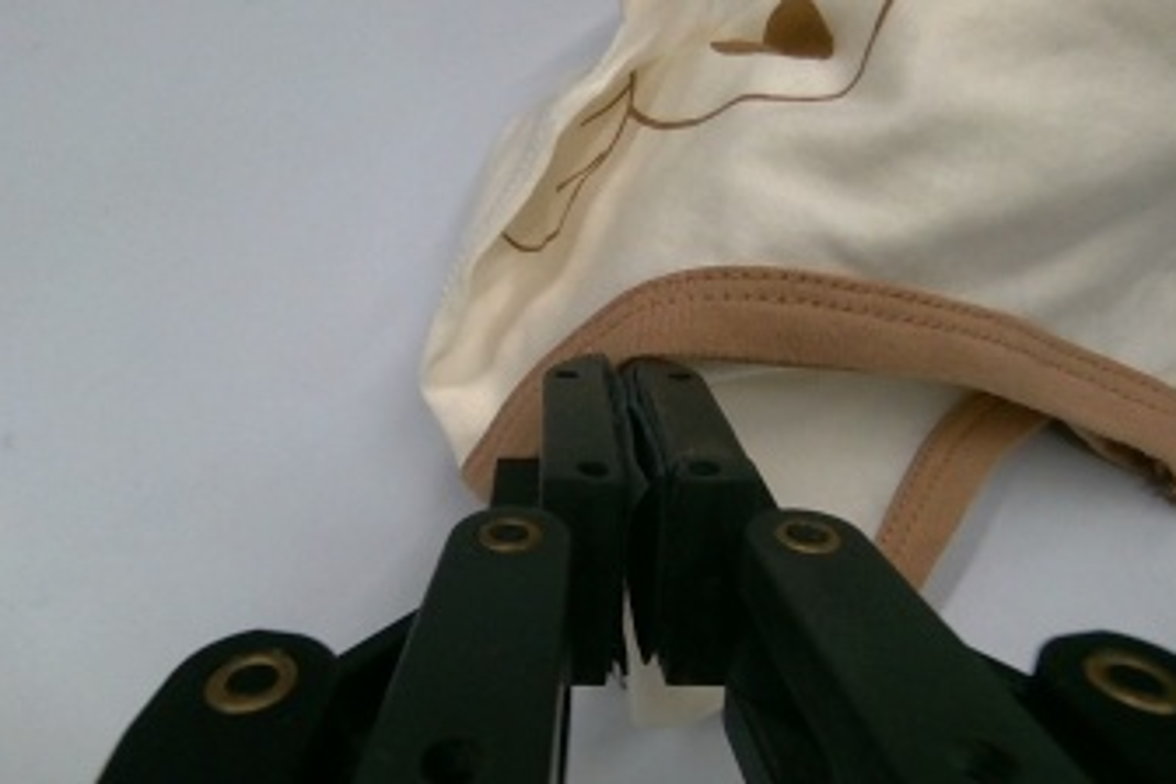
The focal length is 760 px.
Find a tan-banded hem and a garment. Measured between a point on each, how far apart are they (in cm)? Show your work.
Tan-banded hem: at (981, 428), depth ≈ 13.7 cm
Garment: at (936, 211), depth ≈ 12.0 cm
Difference in the image plane ≈ 3.8 cm
Depth difference = 13.7 - 12.0 = 1.7 cm
Distance = √(difference in the image plane² + depth difference²) = √(3.8² + 1.7²) = 4.2 cm
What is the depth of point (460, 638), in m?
0.061
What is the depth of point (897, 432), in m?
0.136
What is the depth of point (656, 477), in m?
0.086
